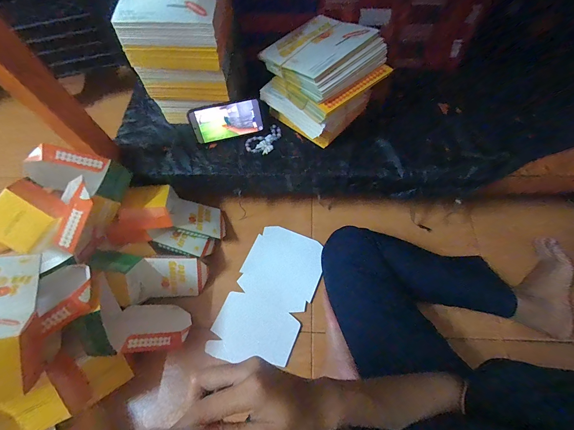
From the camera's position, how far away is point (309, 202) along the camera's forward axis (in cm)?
72.4

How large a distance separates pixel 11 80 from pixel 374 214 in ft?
2.407

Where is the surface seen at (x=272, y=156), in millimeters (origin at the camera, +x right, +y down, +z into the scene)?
(-31, -129, 617)

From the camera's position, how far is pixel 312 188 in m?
0.620

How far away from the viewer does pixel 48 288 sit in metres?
0.503

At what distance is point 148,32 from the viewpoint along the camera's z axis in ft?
1.591

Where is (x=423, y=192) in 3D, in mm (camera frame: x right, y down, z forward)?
(333, -55, 679)

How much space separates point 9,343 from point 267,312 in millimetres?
414

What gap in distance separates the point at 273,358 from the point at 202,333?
0.522 feet

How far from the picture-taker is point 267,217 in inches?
28.35

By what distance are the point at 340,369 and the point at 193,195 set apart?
0.489 meters

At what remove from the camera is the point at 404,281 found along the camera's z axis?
24.15 inches

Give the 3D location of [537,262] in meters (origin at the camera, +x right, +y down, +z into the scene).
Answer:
(0.564, 0.108, 0.628)

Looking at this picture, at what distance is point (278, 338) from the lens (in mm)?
601

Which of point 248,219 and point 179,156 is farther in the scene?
point 248,219

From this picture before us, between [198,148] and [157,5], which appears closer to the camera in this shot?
[157,5]

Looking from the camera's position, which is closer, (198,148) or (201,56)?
(201,56)

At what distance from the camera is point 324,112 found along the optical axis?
0.513 meters

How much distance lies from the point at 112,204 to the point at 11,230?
15.9 cm

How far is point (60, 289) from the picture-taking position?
511 millimetres

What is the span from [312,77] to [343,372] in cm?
53.5
